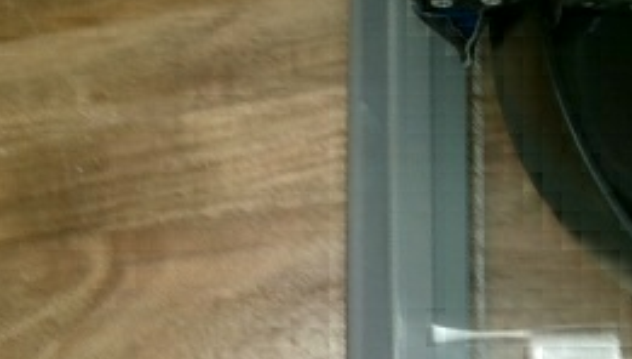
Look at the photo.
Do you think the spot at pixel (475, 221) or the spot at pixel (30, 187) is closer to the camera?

the spot at pixel (475, 221)

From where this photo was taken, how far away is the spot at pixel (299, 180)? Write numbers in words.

thirty centimetres

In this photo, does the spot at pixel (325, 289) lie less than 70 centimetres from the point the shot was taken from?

yes

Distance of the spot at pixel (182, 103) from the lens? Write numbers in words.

thirty-one centimetres

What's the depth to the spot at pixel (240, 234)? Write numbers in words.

thirty centimetres

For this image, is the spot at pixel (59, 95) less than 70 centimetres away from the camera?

yes

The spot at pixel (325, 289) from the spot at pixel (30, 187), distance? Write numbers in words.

thirteen centimetres

